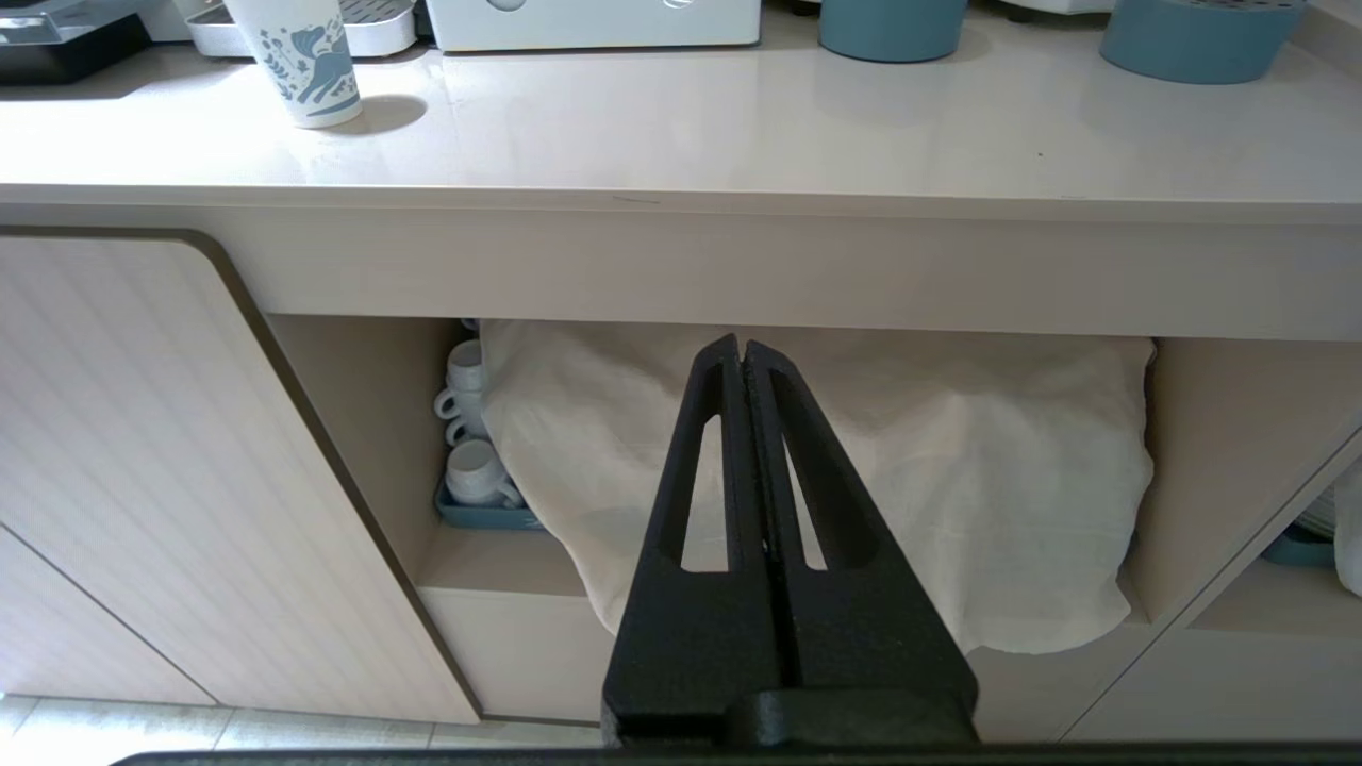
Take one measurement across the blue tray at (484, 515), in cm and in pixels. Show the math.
Real span ≈ 11.5 cm
Edges: (435, 498), (524, 529)
Apparent span = √((524 − 435)² + (529 − 498)²) = 94 px
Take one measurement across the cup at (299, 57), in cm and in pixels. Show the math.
Real span ≈ 6.0 cm
Edges: (259, 67), (348, 47)
Apparent span = √((348 − 259)² + (67 − 47)²) = 91 px
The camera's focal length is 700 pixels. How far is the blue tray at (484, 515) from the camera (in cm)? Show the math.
Distance from the camera = focal length × real span ÷ apparent span = 700 × 11.5 ÷ 94 = 85.6 cm
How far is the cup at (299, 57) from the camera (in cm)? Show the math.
Distance from the camera = focal length × real span ÷ apparent span = 700 × 6.0 ÷ 91 = 46.2 cm
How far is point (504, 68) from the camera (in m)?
0.596
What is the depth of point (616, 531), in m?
0.780
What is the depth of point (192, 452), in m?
0.641
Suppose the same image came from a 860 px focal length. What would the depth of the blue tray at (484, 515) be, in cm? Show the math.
Distance from the camera = focal length × real span ÷ apparent span = 860 × 11.5 ÷ 94 = 105.2 cm
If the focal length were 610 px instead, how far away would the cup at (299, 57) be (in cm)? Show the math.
Distance from the camera = focal length × real span ÷ apparent span = 610 × 6.0 ÷ 91 = 40.2 cm
